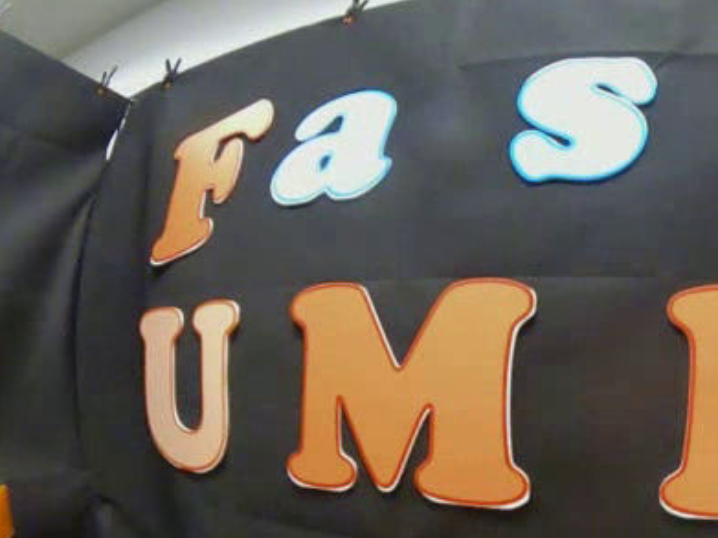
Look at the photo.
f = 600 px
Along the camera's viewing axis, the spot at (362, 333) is 80 cm out.
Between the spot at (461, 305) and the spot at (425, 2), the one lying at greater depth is the spot at (425, 2).
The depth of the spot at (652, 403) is 58 cm.
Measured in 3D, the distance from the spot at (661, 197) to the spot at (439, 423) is 42 cm.
